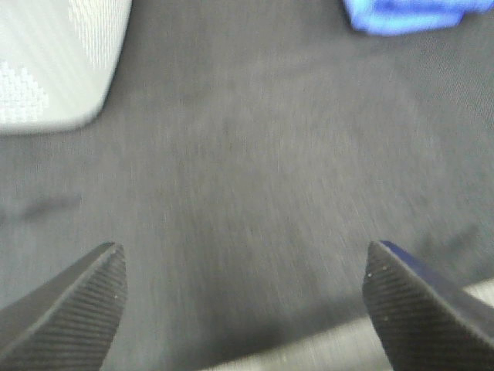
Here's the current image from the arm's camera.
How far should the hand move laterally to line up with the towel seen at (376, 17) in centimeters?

right 16.4 centimetres

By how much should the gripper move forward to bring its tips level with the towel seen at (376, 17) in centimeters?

39.5 centimetres

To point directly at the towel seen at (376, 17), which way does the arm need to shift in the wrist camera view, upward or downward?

up

